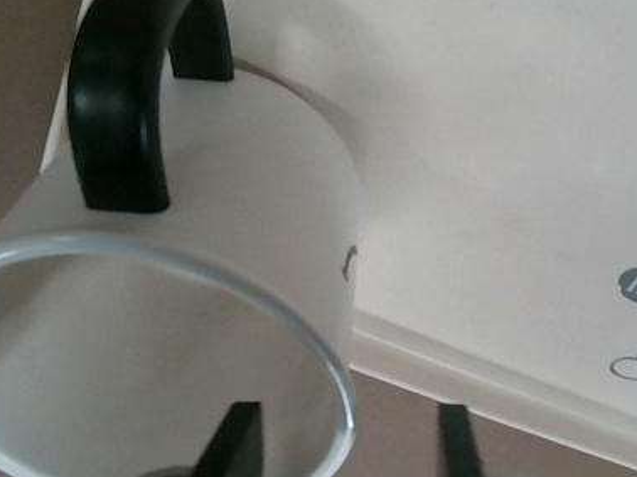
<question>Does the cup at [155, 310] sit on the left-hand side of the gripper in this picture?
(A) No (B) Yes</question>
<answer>B</answer>
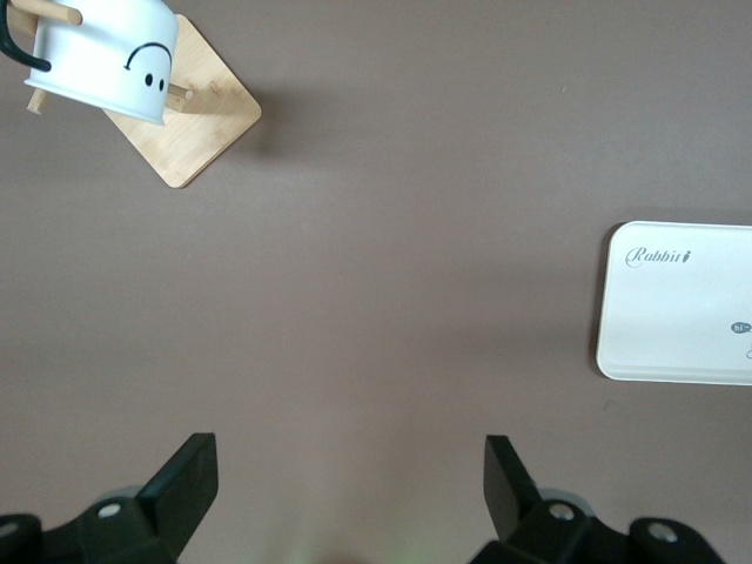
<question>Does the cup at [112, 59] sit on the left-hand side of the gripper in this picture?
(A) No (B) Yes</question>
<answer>B</answer>
